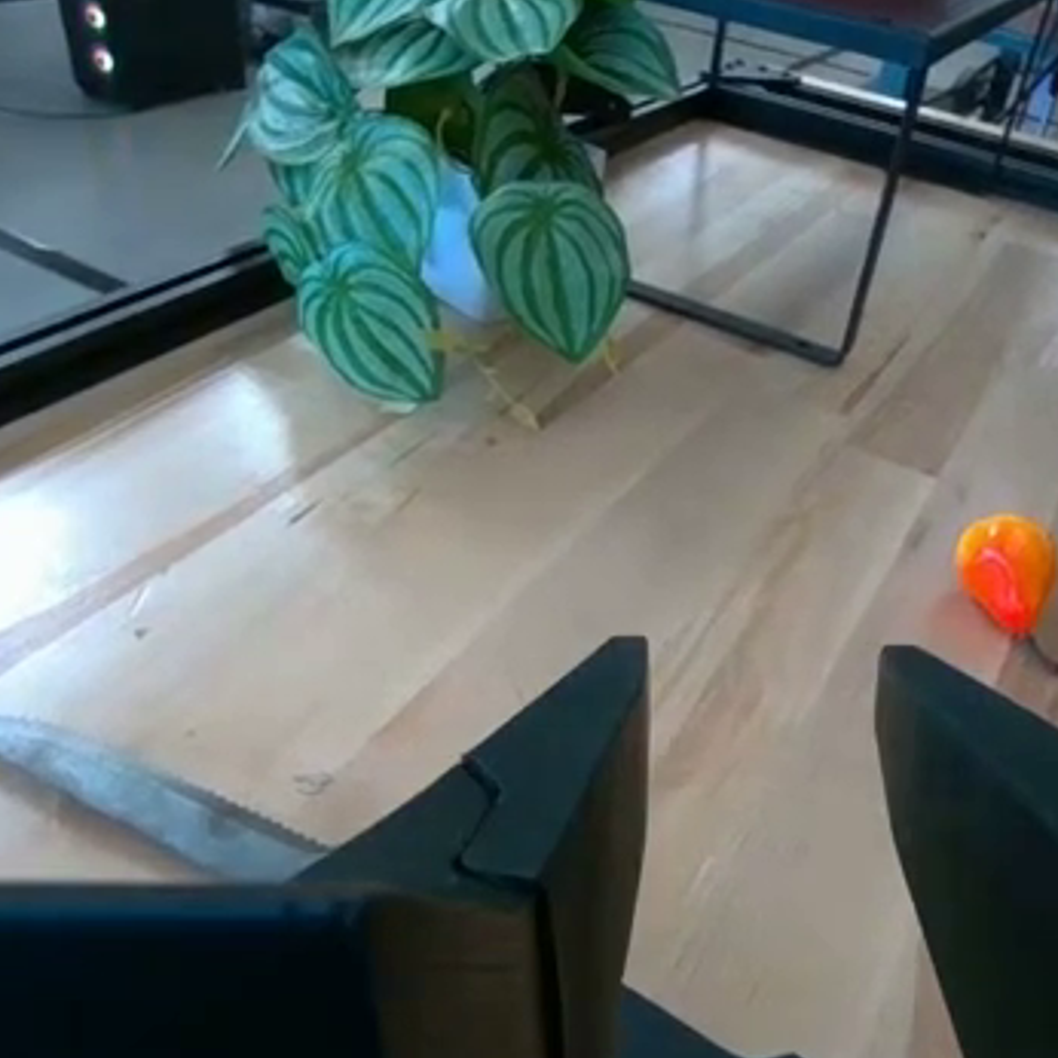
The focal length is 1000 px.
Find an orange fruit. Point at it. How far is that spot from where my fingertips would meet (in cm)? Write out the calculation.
Where the fingertips would meet: at (768, 704), depth ≈ 11.0 cm
Orange fruit: at (1007, 570), depth ≈ 30.4 cm
Forward = object depth − fingertip depth = 30.4 − 11.0 = 19.4 cm
Right of the fingertips ≈ 9.2 cm
Down from the fingertips ≈ -0.7 cm
Distance = √(forward² + right² + down²) = √(19.4² + 9.2² + (-0.7)²) = 21.5 cm
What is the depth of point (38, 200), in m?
2.499
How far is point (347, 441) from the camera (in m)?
0.345
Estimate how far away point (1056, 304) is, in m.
0.535
